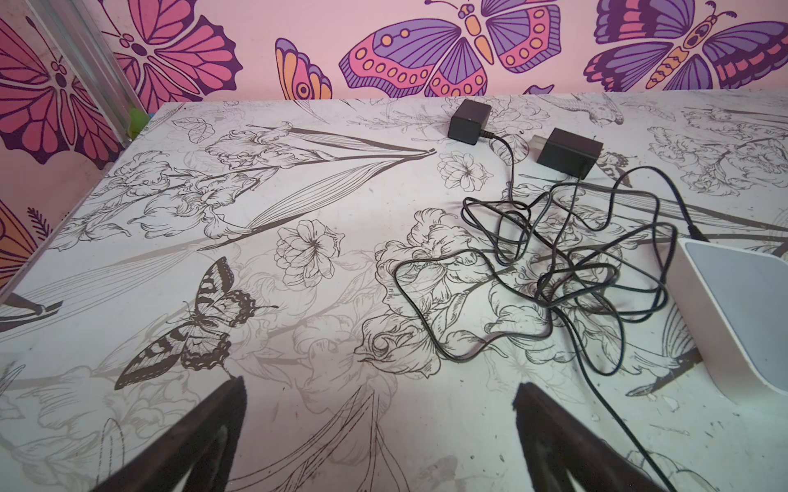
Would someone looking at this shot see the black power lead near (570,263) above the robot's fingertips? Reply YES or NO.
YES
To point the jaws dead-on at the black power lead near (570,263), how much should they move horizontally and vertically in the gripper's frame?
152 millimeters right; 24 millimeters down
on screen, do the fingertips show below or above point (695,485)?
above
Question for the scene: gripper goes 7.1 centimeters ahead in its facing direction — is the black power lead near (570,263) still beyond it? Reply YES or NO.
YES
